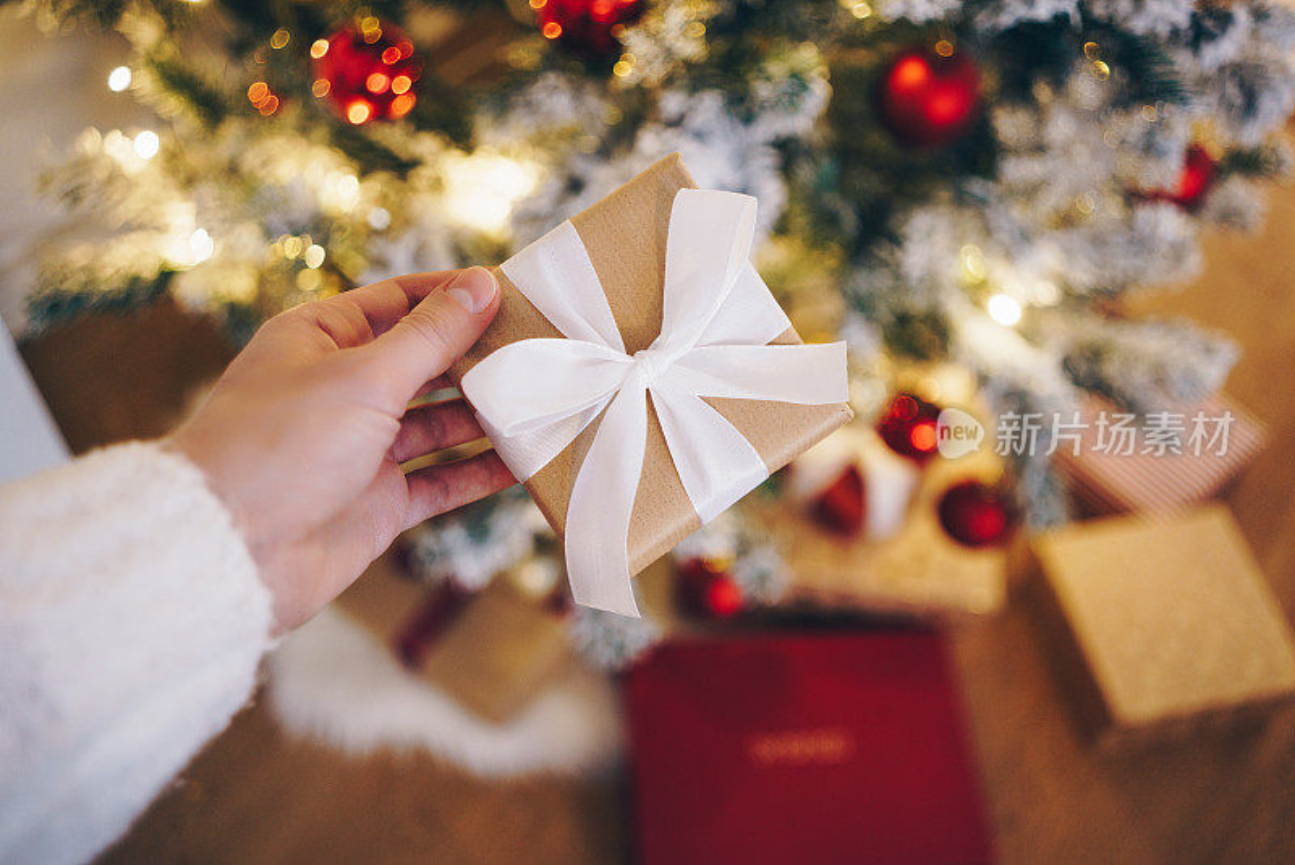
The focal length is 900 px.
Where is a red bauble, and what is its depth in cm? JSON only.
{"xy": [366, 72], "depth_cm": 48.4}
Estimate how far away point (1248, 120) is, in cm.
47.9
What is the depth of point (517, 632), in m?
0.722
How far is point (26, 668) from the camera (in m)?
0.341
